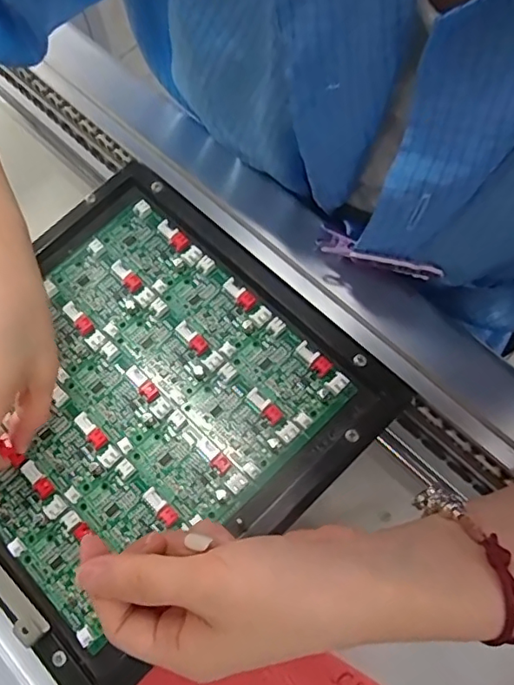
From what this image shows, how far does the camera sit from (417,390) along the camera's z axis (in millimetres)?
312

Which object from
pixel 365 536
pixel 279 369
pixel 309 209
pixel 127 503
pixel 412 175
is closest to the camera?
pixel 365 536

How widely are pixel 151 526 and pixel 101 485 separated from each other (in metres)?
0.037

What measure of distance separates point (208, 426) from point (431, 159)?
170 millimetres

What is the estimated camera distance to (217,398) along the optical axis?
308 mm

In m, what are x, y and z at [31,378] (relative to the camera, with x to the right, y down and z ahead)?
(-0.114, 0.019, 0.258)

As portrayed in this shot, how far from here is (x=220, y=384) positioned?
1.019ft

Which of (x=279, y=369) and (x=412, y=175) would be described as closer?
(x=412, y=175)

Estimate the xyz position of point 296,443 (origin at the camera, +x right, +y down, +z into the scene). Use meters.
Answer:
(0.021, 0.058, 0.298)

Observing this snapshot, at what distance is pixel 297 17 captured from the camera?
214 mm

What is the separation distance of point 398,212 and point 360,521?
0.741 feet

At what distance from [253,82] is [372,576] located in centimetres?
21.8

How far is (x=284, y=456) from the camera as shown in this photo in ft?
0.966

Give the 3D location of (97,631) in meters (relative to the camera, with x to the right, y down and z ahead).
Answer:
(-0.082, 0.150, 0.255)

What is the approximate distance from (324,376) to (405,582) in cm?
13.9

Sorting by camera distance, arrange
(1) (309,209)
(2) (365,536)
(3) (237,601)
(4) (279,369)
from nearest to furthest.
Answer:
(3) (237,601) < (2) (365,536) < (4) (279,369) < (1) (309,209)

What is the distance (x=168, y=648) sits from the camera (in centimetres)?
19.3

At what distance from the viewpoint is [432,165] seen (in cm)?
22.9

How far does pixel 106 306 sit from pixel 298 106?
0.162 meters

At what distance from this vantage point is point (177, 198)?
35.3 centimetres

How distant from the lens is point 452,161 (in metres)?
0.224

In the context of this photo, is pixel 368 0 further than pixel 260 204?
No

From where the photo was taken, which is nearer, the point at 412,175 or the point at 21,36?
the point at 412,175
